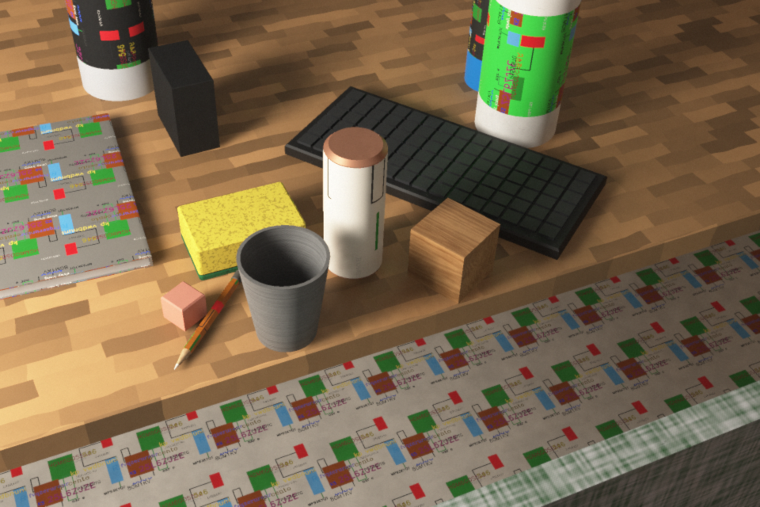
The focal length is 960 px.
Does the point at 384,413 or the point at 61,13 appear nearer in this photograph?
the point at 61,13

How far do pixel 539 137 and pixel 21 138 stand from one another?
53.3 centimetres

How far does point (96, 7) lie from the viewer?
96.7 centimetres

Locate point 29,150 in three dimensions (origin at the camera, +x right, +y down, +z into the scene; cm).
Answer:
(-35.0, -10.3, 95.5)

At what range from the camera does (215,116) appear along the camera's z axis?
3.154 ft

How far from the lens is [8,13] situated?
3.840 ft

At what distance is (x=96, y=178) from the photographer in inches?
36.52

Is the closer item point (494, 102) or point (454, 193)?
point (454, 193)

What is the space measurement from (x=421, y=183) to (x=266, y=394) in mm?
1113

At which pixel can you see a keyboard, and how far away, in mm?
(463, 169), 950 mm

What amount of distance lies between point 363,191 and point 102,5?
380 mm

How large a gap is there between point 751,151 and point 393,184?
0.40m

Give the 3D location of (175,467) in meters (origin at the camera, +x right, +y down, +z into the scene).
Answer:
(-0.389, 0.407, 1.815)

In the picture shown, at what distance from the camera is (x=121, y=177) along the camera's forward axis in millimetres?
930

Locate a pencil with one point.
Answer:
(209, 318)

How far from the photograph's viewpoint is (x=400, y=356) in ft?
6.69

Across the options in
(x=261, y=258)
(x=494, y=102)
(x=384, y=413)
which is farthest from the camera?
(x=384, y=413)

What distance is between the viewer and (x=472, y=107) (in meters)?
1.06

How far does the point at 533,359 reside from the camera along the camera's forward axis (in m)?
2.04
